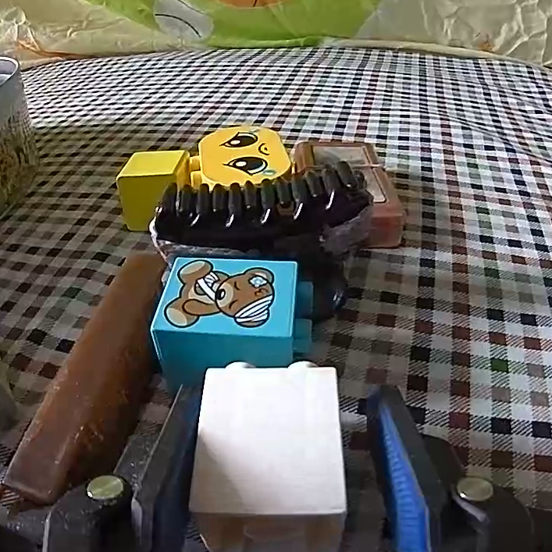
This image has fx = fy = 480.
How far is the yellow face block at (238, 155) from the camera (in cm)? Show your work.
Physical span ≈ 4.0 cm
Endpoints: (197, 155), (288, 155)
Span in the image = 288 − 197 = 91 px
Distance = focal length × physical span / span in the image = 480 × 4.0 / 91 = 21.1 cm
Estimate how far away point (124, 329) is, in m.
0.13
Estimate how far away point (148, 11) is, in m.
0.46
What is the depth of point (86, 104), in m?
0.37
